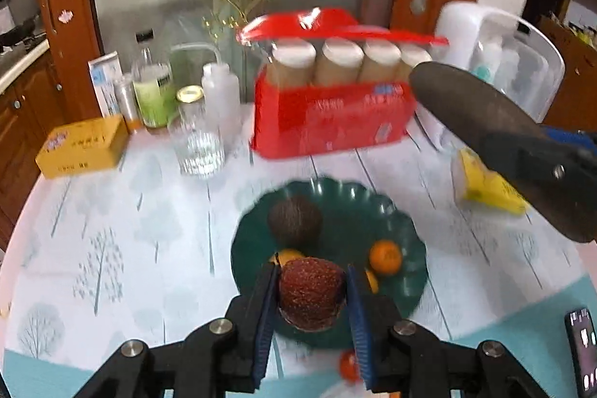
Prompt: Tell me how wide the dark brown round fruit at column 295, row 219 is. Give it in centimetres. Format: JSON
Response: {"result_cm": 6.5}

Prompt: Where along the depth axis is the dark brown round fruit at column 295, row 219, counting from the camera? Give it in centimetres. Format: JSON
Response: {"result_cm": 33.1}

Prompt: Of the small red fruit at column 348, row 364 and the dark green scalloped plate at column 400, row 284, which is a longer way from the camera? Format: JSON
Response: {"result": "dark green scalloped plate"}

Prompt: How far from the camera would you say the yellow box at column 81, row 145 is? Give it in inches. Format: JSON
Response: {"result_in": 15.7}

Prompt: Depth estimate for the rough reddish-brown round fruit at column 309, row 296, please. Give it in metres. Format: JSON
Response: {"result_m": 0.107}

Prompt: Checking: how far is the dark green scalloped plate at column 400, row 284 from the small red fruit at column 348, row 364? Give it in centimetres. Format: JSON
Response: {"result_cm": 12.3}

